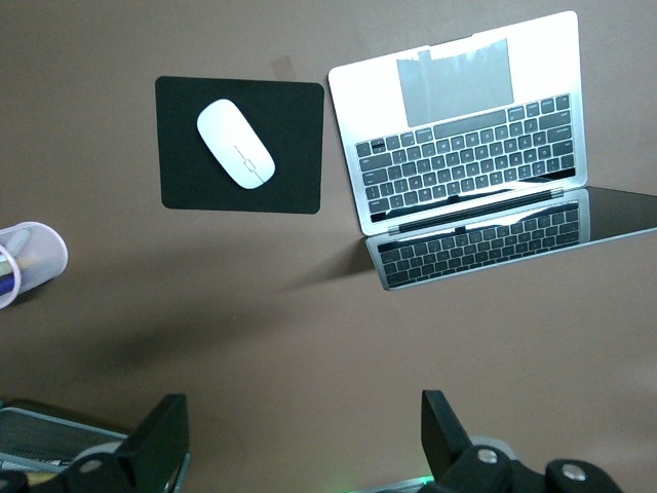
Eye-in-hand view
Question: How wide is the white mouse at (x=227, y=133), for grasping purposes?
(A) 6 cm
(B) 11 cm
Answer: (A) 6 cm

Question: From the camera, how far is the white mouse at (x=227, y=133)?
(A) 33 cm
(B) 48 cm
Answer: (B) 48 cm

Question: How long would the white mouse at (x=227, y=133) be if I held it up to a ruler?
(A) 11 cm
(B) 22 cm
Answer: (A) 11 cm

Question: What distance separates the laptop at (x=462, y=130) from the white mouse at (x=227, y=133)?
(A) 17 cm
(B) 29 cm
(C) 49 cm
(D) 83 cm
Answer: (B) 29 cm

